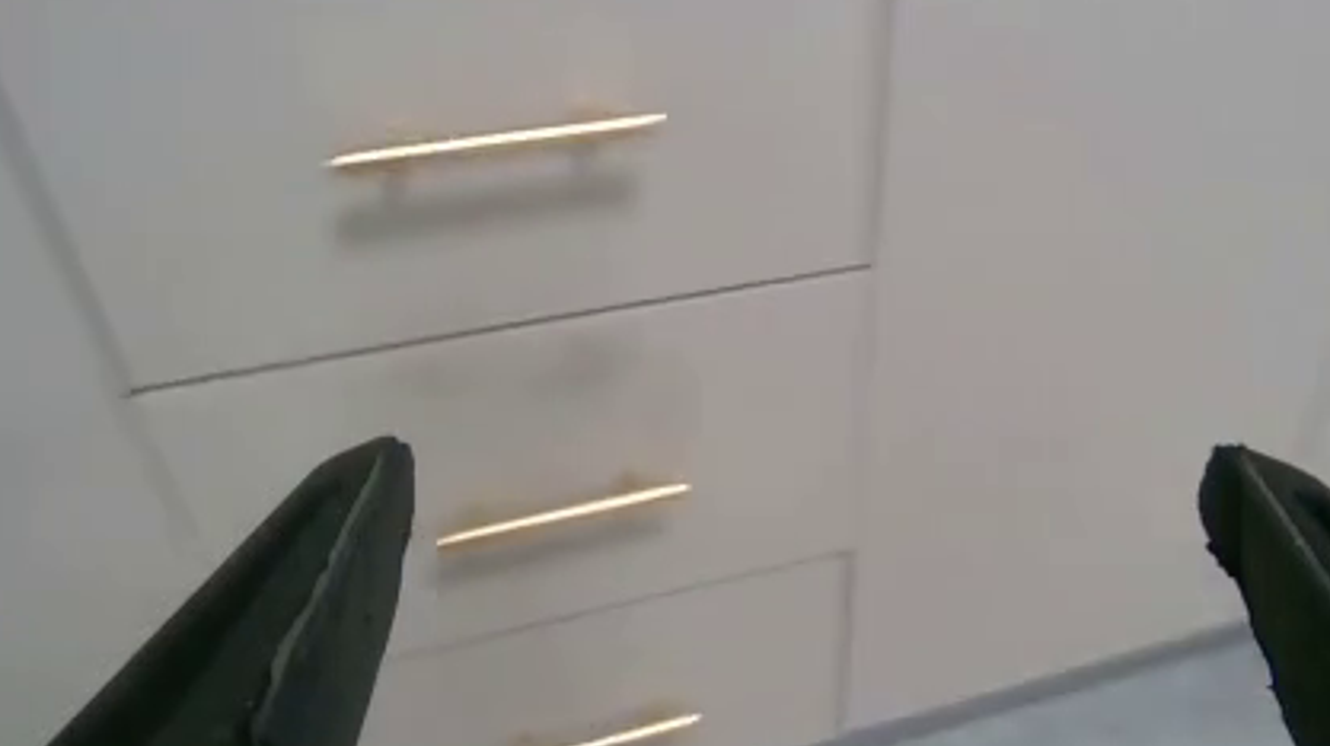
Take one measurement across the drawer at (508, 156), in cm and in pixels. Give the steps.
Real size ≈ 40.0 cm
Edges: (36, 156), (869, 156)
Size in the image = 869 − 36 = 833 px
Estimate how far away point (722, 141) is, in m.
0.55
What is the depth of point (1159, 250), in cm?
70.7
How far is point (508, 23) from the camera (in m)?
0.47
